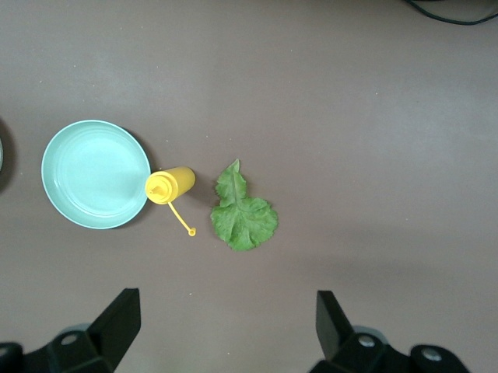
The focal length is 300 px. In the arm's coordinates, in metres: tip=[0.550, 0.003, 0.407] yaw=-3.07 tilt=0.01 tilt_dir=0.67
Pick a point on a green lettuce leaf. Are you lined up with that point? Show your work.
Green lettuce leaf: pixel (244, 221)
Spot straight below the gripper: (245, 194)
Offset right in the image ≈ -0.002 m
Offset up in the image ≈ -0.051 m
Image right, in the arm's axes = (cos(yaw), sin(yaw)) = (cos(-3.07), sin(-3.07)) = (-0.997, -0.072)
Image up, in the arm's axes = (-sin(yaw), cos(yaw)) = (0.072, -0.997)
Move = offset right × image right + offset up × image up = -0.002 × (-0.997, -0.072) + (-0.051) × (0.072, -0.997) = (-0.002, 0.051) m
New position = tip + move = (0.550, 0.003) + (-0.002, 0.051) = (0.548, 0.054) m
Distance to move = √((-0.002)² + 0.051²) = 0.051 m
Lined up (within 0.02 m)? 0.051 ≥ 0.02, so no
